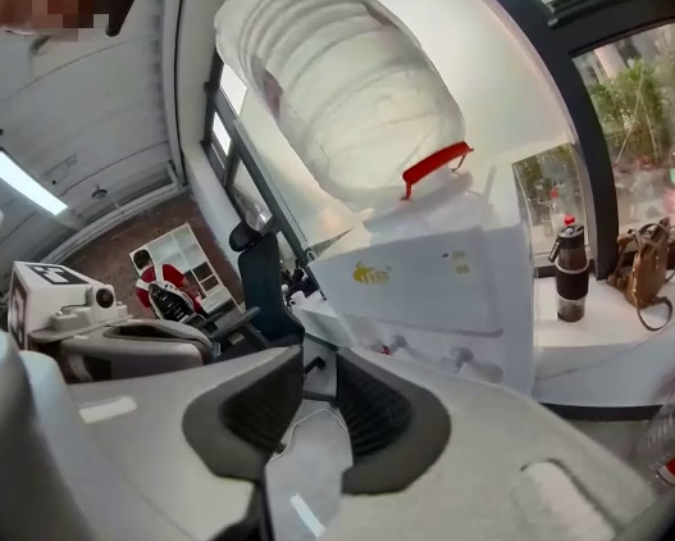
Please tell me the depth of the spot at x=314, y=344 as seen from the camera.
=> About 61.6 inches
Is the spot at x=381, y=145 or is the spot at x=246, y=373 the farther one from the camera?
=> The spot at x=381, y=145
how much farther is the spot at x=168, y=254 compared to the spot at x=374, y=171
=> About 79.1 inches
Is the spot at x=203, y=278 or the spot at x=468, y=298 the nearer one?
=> The spot at x=468, y=298
